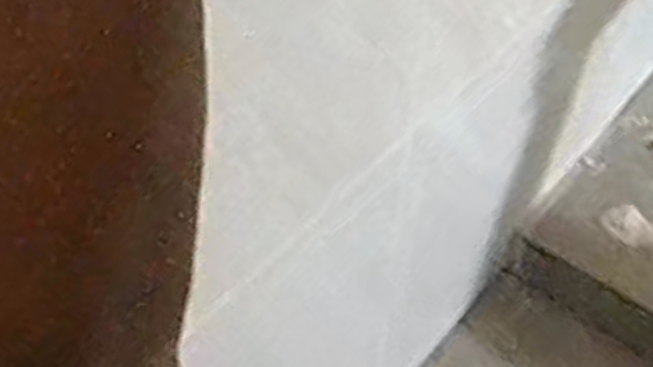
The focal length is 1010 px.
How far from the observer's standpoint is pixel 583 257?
109.2cm

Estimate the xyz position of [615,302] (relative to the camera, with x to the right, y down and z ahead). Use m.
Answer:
(0.311, 0.128, 1.089)

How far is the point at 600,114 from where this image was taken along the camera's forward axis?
1.219 m

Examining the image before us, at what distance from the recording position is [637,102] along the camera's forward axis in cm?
126.3

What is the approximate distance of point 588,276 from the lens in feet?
3.571

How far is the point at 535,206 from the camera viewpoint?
110.4 centimetres

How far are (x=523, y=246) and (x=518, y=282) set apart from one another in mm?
60

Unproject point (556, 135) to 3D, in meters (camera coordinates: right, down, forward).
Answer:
(0.266, -0.055, 1.166)

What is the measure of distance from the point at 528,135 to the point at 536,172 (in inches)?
1.82

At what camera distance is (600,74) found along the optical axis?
49.64 inches

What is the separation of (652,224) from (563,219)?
10.9 centimetres

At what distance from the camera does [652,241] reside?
1122 mm

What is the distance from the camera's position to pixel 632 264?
43.16 inches

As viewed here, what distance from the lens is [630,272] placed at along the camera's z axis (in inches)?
42.85

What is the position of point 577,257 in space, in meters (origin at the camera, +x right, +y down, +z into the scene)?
(0.270, 0.080, 1.092)
